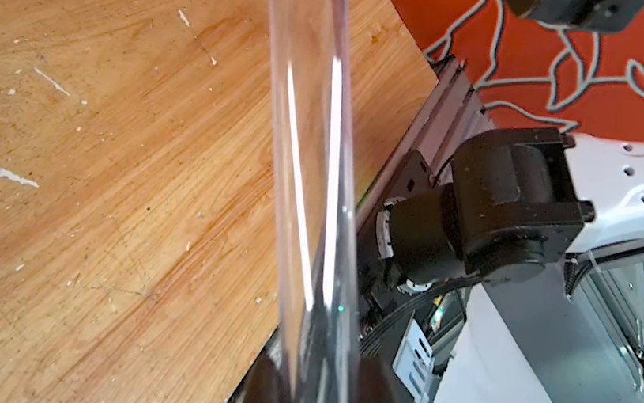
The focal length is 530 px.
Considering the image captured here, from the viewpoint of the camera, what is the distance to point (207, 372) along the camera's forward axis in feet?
0.977

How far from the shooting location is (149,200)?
11.65 inches

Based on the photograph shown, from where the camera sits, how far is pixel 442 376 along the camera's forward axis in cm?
44.8

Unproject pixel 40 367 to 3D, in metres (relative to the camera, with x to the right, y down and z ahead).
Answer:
(-0.117, 0.061, 0.241)

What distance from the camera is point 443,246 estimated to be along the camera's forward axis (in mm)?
391

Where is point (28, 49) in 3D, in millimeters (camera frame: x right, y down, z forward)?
(-149, -73, 263)

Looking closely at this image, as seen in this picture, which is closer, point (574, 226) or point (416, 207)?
point (574, 226)

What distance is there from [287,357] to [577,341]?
0.660 metres

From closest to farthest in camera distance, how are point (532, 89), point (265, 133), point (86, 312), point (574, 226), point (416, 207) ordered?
point (86, 312) → point (574, 226) → point (265, 133) → point (416, 207) → point (532, 89)

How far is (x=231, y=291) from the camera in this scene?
32.1 centimetres

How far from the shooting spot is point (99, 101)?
287 millimetres

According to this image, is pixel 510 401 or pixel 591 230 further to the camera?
pixel 510 401

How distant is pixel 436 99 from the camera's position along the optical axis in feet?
1.934

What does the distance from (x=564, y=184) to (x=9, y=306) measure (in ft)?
1.018

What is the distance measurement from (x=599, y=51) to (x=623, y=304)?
42.5 cm

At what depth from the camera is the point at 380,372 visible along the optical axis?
9.6 cm

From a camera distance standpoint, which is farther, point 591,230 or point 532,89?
point 532,89

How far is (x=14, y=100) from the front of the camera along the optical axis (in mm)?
254

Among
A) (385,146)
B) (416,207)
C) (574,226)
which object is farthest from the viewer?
(385,146)

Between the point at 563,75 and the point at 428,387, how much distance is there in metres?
0.384

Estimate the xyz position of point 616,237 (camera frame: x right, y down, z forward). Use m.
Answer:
(0.188, 0.019, 0.348)

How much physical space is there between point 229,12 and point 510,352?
39.7 centimetres

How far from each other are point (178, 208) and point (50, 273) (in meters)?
0.076
